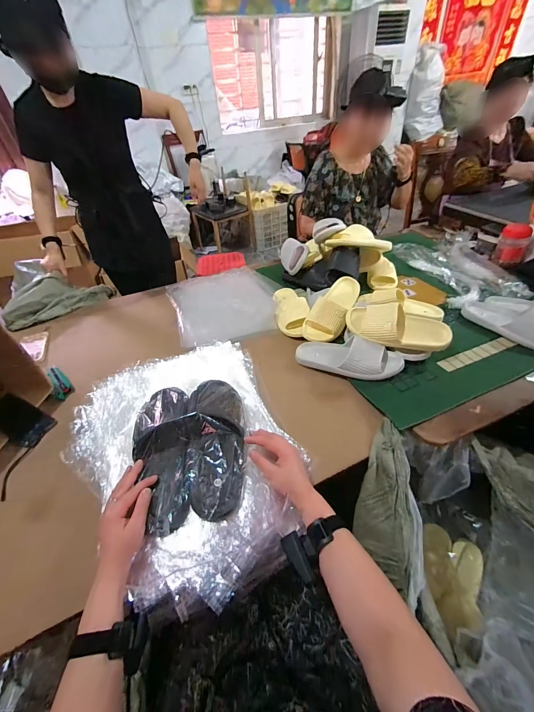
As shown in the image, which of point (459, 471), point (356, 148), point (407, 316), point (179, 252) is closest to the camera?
point (459, 471)

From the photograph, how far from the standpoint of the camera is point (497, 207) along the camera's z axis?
1.851 m

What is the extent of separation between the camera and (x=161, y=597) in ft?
1.426

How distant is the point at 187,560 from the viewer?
0.449 metres

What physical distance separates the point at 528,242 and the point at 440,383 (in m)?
0.906

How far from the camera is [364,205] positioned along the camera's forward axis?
1.541 m

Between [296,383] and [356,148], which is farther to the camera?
[356,148]

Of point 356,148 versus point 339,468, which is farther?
point 356,148

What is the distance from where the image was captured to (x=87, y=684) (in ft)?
1.154

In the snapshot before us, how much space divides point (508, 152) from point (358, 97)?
4.046 ft

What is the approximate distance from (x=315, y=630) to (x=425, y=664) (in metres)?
0.218

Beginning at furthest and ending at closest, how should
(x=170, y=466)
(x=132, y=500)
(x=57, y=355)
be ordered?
(x=57, y=355)
(x=170, y=466)
(x=132, y=500)

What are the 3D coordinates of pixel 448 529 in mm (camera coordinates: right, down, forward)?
(487, 468, 789)

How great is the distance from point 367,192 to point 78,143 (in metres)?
1.302

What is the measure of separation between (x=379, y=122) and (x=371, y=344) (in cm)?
114.3

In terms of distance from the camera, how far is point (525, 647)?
0.601 meters

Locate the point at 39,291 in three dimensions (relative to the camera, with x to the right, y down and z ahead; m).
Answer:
(-0.836, -0.237, 1.078)

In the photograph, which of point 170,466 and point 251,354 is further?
point 251,354

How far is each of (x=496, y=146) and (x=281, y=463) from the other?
2.354 metres

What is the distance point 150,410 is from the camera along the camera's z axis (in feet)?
1.967

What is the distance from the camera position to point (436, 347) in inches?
29.27

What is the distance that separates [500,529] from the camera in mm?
664

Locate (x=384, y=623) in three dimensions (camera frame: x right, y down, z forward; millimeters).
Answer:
(142, 322, 353)
